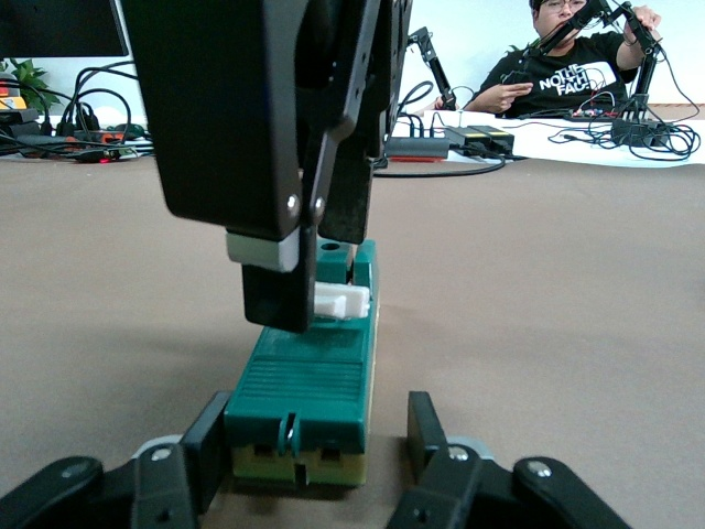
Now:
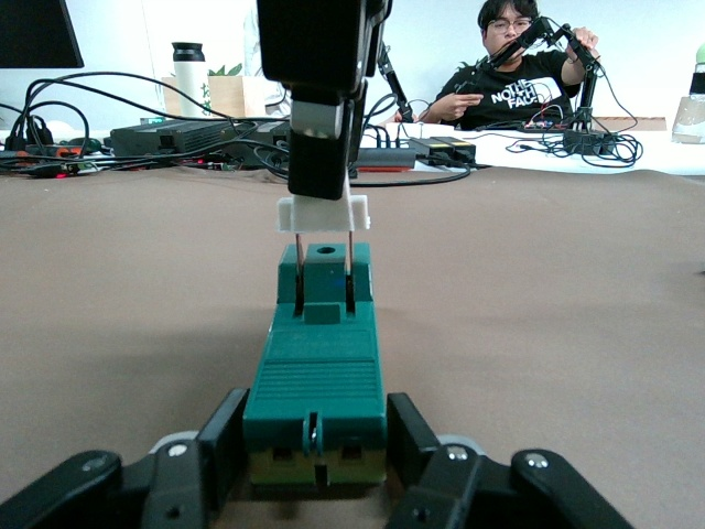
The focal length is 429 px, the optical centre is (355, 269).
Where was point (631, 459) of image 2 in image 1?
[629, 482]
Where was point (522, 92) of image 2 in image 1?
[573, 77]
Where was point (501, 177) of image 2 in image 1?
[537, 170]
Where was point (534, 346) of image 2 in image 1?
[543, 353]
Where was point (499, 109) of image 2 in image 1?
[546, 96]
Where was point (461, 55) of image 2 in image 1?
[510, 38]
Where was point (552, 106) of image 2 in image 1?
[604, 93]
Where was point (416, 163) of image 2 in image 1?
[450, 153]
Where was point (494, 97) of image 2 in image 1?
[542, 83]
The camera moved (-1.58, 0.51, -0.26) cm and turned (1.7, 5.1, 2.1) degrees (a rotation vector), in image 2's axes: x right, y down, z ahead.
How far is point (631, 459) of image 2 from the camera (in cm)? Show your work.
Same point in image 1: (629, 482)
Lens distortion: small
Without the rotation = (629, 482) rotated by (-1.7, -5.1, -2.1) degrees = (589, 477)
Shift in x = 589 - 631 = -42 px
Pixels from centre = 589 - 355 = 234 px
Depth = (focal length * move right - pixels from centre * move ahead) / shift = (429 * (-1.58) - 234 * (-0.26)) / (-42) = (-677.82 - (-60.84)) / (-42) = -616.98 / (-42) = 14.7 cm
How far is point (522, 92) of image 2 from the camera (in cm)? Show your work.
Same point in image 1: (573, 77)
Lens distortion: small
Without the rotation = (573, 77) rotated by (-1.7, -5.1, -2.1) degrees = (518, 92)
Shift in x = 518 - 522 = -4 px, too small to triangulate
Depth by eye ~ 180.4 cm
